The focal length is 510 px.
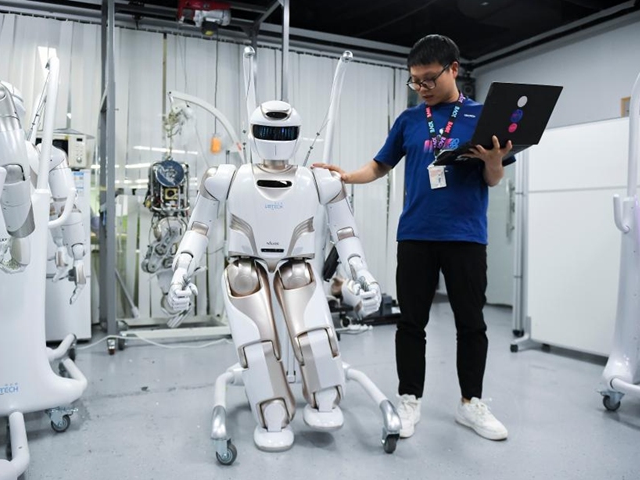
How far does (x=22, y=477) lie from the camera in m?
1.65

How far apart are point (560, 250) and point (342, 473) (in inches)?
97.2

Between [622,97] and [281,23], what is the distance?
3094 millimetres

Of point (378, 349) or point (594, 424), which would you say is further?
point (378, 349)

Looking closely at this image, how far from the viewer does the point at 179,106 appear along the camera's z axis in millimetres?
4096

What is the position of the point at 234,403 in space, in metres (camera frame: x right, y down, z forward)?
(-0.41, 0.79, 2.44)

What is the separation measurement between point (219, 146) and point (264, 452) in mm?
3131

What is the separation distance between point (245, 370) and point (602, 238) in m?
2.57

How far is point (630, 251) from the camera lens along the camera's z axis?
2.46 meters

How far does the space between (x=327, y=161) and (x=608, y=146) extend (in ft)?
6.66

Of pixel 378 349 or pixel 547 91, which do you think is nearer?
pixel 547 91

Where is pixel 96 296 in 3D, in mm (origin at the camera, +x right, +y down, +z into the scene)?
(-1863, 470, 4170)

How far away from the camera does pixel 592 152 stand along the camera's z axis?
10.9 ft

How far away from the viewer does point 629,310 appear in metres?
2.48

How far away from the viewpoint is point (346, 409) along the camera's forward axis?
7.73 feet

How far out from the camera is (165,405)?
7.84 feet

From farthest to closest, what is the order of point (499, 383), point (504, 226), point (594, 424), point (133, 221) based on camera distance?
1. point (504, 226)
2. point (133, 221)
3. point (499, 383)
4. point (594, 424)

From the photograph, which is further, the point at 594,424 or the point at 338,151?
the point at 338,151

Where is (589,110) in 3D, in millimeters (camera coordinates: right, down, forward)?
(2458, -1183, 4727)

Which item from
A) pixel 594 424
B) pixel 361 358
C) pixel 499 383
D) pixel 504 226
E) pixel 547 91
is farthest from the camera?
pixel 504 226

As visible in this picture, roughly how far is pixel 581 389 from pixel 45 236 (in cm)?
271

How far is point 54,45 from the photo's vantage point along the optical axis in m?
4.07

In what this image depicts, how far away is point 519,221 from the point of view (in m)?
3.98
